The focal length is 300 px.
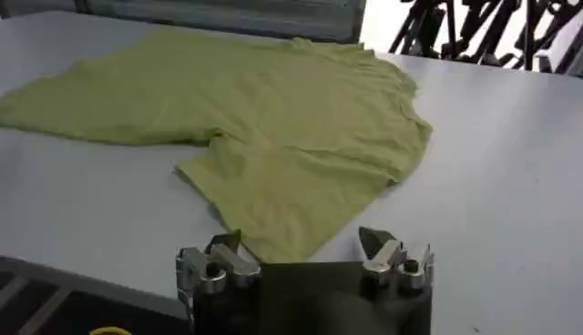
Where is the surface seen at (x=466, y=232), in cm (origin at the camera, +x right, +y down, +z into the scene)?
(14.0, 4.8, 24.4)

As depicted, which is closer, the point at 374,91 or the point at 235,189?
the point at 235,189

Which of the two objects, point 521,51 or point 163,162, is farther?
point 521,51

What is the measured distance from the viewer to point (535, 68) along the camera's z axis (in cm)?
121.6

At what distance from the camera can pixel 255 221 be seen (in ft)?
0.780

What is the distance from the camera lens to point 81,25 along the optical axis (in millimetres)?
657

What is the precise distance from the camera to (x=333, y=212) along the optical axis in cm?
25.3

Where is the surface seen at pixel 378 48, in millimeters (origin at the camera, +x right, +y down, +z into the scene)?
(386, -576, 1389)

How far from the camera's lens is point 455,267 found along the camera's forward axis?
0.217 m

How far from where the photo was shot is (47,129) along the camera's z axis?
12.67 inches

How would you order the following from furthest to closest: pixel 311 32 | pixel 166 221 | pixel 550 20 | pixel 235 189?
1. pixel 550 20
2. pixel 311 32
3. pixel 235 189
4. pixel 166 221

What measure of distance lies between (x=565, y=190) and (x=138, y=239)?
39.0cm

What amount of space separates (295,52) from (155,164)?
0.395 m

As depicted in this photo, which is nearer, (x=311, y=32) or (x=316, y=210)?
(x=316, y=210)

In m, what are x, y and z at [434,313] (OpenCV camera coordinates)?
(0.088, 0.088, 0.189)

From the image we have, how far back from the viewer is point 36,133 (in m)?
0.321

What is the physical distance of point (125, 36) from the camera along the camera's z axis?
0.603 meters

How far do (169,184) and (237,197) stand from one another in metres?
0.064

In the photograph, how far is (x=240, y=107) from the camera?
38.9 centimetres

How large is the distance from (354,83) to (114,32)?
521 mm

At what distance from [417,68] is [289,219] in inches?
17.70

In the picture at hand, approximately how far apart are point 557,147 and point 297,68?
37.8 cm

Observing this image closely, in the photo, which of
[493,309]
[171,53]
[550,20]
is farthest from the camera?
[550,20]
